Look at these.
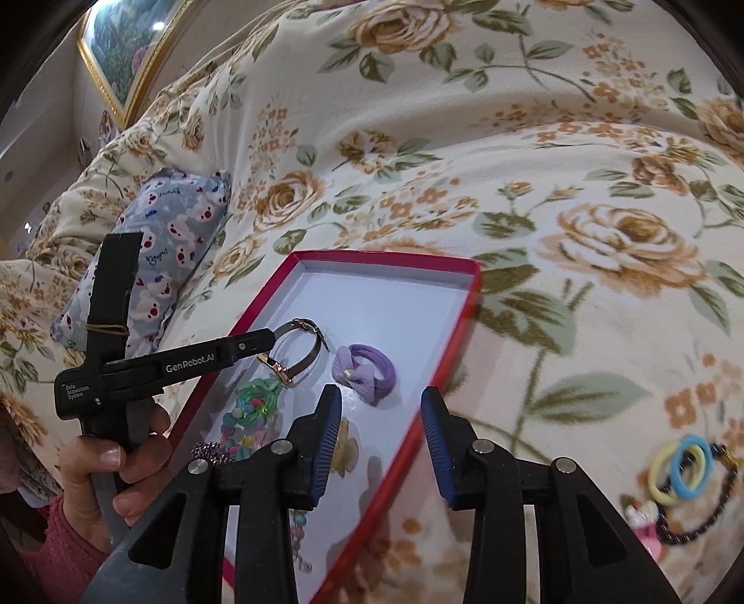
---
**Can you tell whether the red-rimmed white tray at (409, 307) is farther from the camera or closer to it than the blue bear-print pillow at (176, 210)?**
closer

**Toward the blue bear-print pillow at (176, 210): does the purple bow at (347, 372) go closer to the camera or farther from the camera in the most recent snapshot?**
farther

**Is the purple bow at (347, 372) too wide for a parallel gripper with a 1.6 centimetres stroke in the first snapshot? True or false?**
true

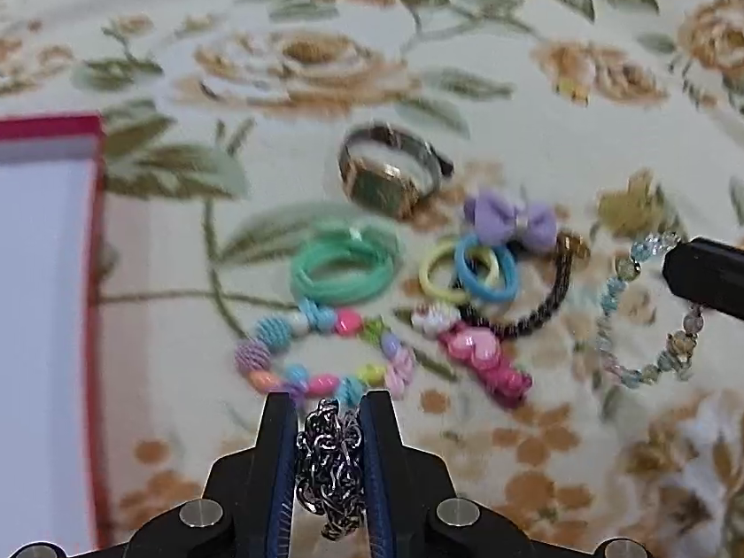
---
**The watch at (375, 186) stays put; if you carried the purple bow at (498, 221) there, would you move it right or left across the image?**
left

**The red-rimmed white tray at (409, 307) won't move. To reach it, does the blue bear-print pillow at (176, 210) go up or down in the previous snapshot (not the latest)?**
down

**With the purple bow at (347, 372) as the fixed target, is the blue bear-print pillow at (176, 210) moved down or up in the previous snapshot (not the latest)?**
down

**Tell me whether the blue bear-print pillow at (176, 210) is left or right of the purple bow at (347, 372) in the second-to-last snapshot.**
left

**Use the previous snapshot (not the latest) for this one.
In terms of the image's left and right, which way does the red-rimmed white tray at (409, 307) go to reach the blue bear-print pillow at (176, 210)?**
left

